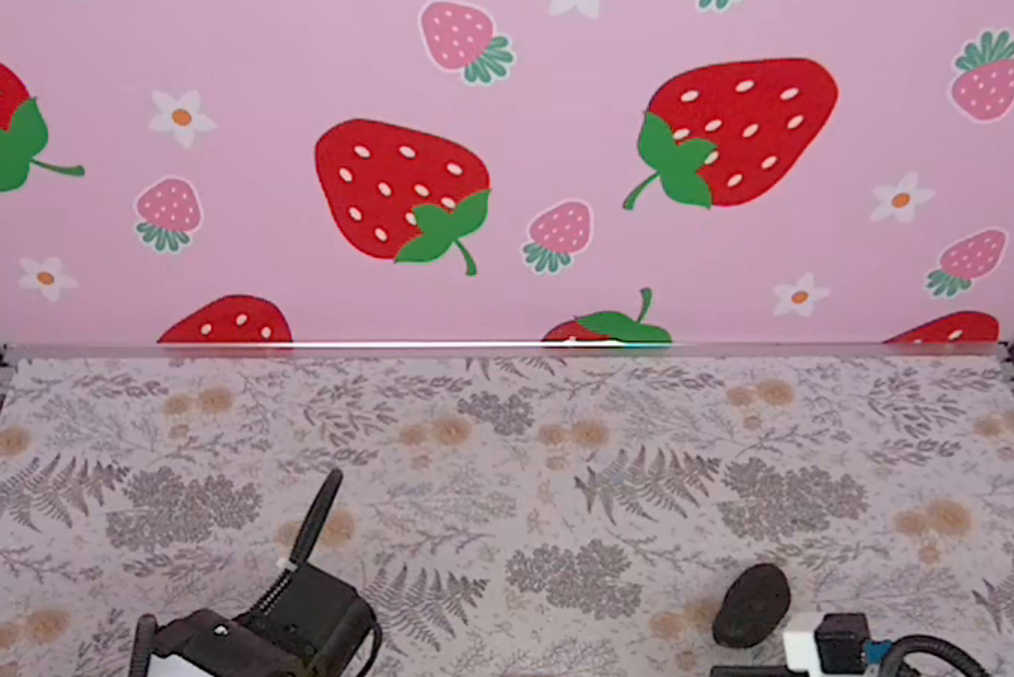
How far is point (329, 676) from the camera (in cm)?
71.1
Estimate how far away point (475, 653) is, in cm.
100.2
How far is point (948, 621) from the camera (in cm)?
102.3
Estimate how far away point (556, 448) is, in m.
1.158
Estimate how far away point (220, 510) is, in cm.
110.5
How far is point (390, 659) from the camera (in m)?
0.999
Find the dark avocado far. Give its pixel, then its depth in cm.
(754, 602), 99.5 cm
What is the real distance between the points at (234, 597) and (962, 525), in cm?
71.9
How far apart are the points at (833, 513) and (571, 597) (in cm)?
28.7
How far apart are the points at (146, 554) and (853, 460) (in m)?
0.729
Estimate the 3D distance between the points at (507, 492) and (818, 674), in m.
0.477
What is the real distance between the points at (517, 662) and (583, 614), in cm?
8.2
